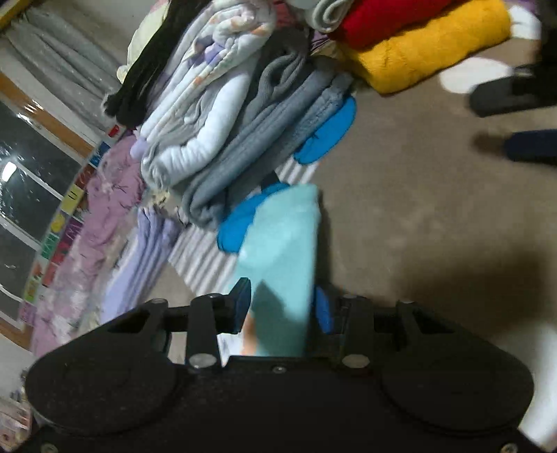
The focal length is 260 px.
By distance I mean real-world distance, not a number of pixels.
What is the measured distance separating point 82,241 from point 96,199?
10.52 inches

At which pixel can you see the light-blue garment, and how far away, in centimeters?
(284, 251), 16.3 centimeters

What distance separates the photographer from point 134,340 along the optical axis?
6.3 centimetres

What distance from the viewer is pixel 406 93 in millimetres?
194

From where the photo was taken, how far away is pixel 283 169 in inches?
10.44

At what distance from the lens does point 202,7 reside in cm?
19.2

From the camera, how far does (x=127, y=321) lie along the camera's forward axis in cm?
7.5

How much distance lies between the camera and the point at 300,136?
0.260m

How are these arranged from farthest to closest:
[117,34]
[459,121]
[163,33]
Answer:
1. [117,34]
2. [163,33]
3. [459,121]

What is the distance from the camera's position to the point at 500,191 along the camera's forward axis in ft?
0.330

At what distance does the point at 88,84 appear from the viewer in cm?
116.0

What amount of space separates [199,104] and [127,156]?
3.870 ft

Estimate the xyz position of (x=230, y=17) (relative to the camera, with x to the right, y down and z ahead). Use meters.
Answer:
(-0.046, -0.194, 0.183)

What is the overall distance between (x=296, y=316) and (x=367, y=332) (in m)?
0.062

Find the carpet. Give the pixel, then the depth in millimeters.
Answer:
(418,209), 136 millimeters

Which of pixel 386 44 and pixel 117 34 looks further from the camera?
pixel 117 34

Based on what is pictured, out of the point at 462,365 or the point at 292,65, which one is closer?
the point at 462,365

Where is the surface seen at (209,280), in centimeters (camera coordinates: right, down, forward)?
(-7.1, 5.6, 25.2)

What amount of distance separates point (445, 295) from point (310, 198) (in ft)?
0.386
